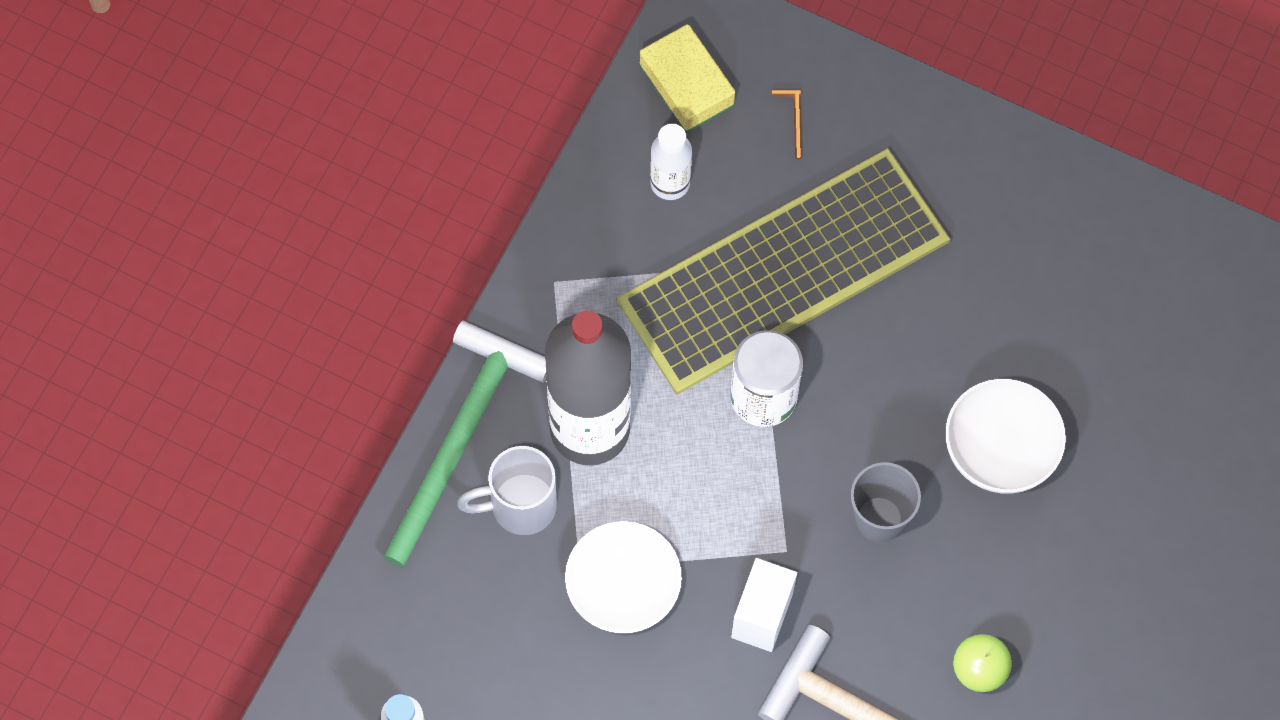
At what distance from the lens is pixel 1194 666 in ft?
10.202

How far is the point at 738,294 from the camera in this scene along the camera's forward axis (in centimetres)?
323.7

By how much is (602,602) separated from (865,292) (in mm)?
464

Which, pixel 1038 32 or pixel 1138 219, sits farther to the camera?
pixel 1038 32

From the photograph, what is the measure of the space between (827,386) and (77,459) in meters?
1.285

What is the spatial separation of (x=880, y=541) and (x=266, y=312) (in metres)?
1.273

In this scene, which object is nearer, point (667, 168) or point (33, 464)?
point (667, 168)

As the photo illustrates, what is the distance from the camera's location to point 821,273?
3247 mm

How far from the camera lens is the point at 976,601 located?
3.133m

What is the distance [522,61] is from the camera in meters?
4.257

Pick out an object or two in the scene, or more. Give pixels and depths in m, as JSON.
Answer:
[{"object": "hammer", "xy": [462, 427], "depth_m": 3.172}, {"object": "cup", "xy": [884, 500], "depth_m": 3.168}]

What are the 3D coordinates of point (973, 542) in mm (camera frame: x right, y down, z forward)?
(361, 197, 3156)

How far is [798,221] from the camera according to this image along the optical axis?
3272 mm

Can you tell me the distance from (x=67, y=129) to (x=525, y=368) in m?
1.279

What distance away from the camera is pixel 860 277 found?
10.648ft

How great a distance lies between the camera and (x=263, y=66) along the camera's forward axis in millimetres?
4252

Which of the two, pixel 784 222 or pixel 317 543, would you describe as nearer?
pixel 784 222

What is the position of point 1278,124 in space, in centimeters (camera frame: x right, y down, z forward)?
(92.6, -34.1, 423.0)
